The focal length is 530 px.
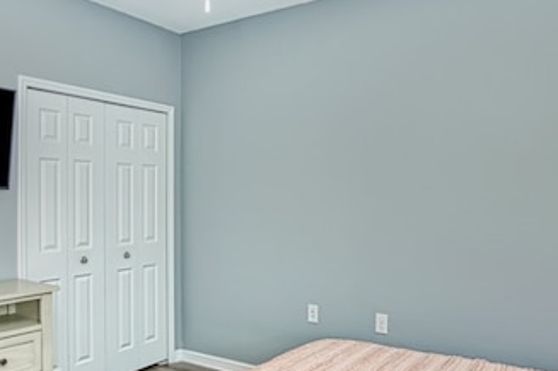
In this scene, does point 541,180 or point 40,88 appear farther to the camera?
point 40,88

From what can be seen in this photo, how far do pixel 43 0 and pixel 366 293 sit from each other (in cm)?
264

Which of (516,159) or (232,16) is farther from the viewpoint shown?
(232,16)

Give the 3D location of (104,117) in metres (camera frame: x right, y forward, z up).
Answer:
(-1.17, 3.60, 0.46)

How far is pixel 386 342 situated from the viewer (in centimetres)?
319

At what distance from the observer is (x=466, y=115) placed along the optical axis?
294cm

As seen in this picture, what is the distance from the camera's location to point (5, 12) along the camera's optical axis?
305 centimetres

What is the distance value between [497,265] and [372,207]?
2.58 ft

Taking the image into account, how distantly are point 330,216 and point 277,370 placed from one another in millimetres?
1464

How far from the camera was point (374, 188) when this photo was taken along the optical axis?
10.6 ft

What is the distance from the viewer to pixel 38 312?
276 centimetres

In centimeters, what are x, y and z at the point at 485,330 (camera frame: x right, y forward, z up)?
(113, 286, -79)

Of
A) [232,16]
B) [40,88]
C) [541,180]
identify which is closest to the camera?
[541,180]

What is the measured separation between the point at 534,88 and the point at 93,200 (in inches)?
108

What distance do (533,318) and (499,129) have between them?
1010 millimetres

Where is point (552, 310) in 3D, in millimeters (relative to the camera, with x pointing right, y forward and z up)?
(1396, 2682, -638)

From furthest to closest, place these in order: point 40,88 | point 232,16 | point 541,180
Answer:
point 232,16 > point 40,88 > point 541,180

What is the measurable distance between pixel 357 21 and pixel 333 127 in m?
0.67

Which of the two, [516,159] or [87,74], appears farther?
[87,74]

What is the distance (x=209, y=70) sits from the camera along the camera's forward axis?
4.02m

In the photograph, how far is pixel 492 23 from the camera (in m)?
2.88

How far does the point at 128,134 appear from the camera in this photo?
376cm

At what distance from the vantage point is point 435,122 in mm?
3038
